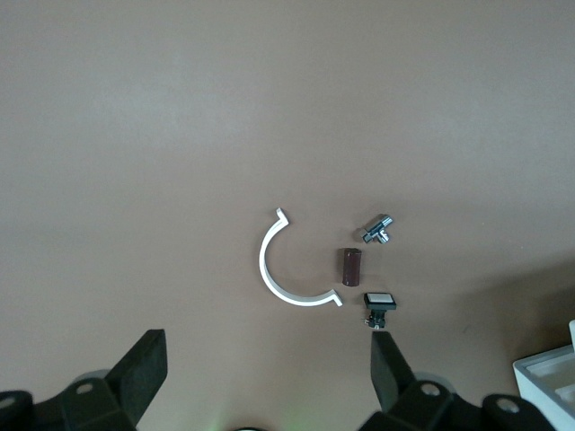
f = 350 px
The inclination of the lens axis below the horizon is 79°.
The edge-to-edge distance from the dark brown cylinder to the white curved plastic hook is 2 cm.
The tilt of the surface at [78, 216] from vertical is 90°.
